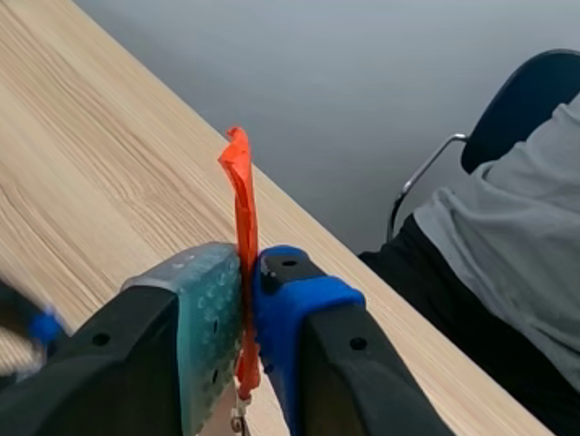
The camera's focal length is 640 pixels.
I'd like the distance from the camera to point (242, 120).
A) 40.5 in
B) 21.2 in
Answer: A
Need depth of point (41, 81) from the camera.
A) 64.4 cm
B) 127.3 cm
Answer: A
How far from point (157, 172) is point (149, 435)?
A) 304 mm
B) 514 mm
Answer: B
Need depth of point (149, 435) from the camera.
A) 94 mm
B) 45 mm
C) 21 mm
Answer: A
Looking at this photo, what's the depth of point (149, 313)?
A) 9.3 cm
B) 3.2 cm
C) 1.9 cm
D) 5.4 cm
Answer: A
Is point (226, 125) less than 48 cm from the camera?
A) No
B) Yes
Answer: A
